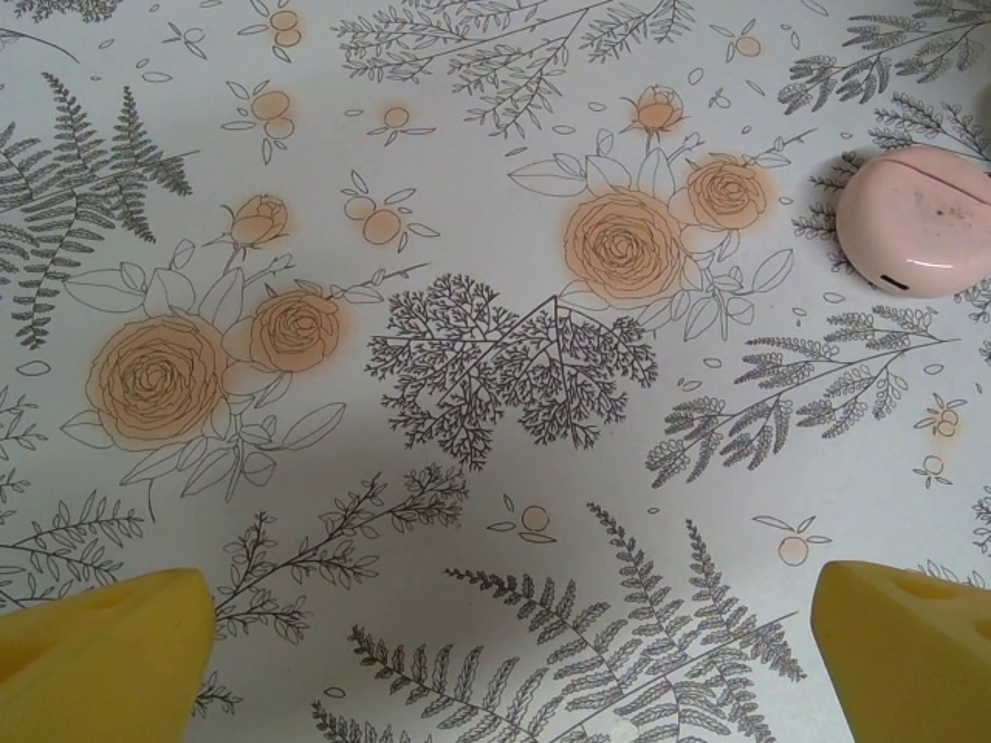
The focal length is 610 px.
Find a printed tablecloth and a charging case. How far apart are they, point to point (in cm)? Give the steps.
Printed tablecloth: at (465, 511), depth ≈ 16.8 cm
Charging case: at (914, 225), depth ≈ 17.8 cm
Offset in the image plane ≈ 15.7 cm
Depth offset = 17.8 − 16.8 = 1.0 cm
Straight-line distance = √(offset in the image plane² + depth offset²) = √(15.7² + 1.0²) = 15.7 cm
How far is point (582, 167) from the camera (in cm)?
20.3
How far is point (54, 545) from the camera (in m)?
0.16
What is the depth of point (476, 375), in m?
0.18
